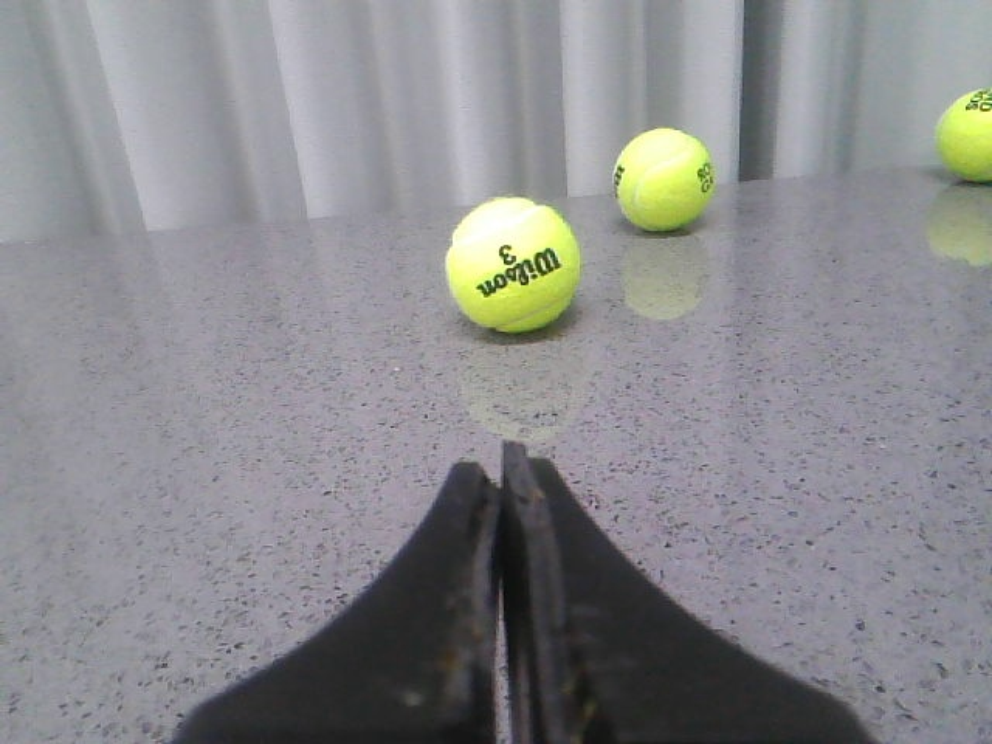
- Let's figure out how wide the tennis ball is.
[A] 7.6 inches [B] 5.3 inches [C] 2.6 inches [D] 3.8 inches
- [C]
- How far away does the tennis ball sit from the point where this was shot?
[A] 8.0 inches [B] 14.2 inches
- [B]
